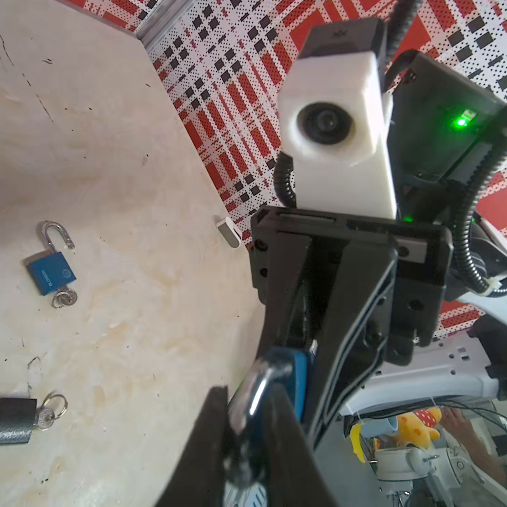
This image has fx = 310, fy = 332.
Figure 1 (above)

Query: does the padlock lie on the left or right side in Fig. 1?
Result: Left
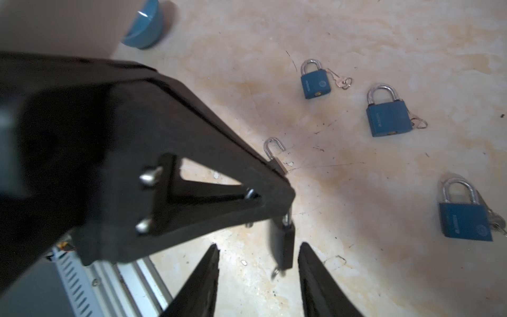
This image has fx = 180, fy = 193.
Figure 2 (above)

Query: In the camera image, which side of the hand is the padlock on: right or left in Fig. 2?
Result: Right
